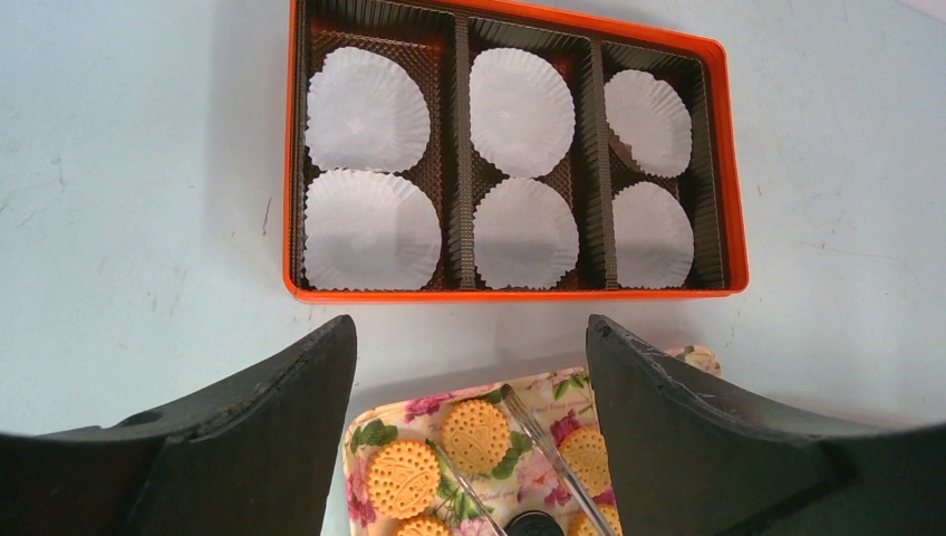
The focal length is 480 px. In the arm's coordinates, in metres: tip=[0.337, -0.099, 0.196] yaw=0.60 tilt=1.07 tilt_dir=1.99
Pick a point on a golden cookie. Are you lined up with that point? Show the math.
Golden cookie: at (402, 468)
Going straight down, the gripper lands at: (389, 339)
Error right in the picture ≈ 0.009 m
Error up in the picture ≈ -0.081 m
Picture right, in the arm's axes = (cos(yaw), sin(yaw)) = (cos(0.60), sin(0.60)) = (0.825, 0.565)
Picture up, in the arm's axes = (-sin(yaw), cos(yaw)) = (-0.565, 0.825)
Move = error right × picture right + error up × picture up = 0.009 × (0.825, 0.565) + (-0.081) × (-0.565, 0.825) = (0.053, -0.062) m
New position = tip + move = (0.337, -0.099) + (0.053, -0.062) = (0.390, -0.161) m
Distance to move = √(0.053² + (-0.062)²) = 0.082 m
Lined up (within 0.02 m)? 0.082 ≥ 0.02, so no
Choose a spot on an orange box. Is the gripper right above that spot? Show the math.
Orange box: at (447, 28)
Going straight down, the gripper lands at: (389, 339)
Error right in the picture ≈ 0.031 m
Error up in the picture ≈ 0.213 m
Picture right, in the arm's axes = (cos(yaw), sin(yaw)) = (cos(0.60), sin(0.60)) = (0.825, 0.565)
Picture up, in the arm's axes = (-sin(yaw), cos(yaw)) = (-0.565, 0.825)
Move = error right × picture right + error up × picture up = 0.031 × (0.825, 0.565) + 0.213 × (-0.565, 0.825) = (-0.095, 0.193) m
New position = tip + move = (0.337, -0.099) + (-0.095, 0.193) = (0.242, 0.094) m
Distance to move = √((-0.095)² + 0.193²) = 0.215 m
Lined up (within 0.02 m)? 0.215 ≥ 0.02, so no
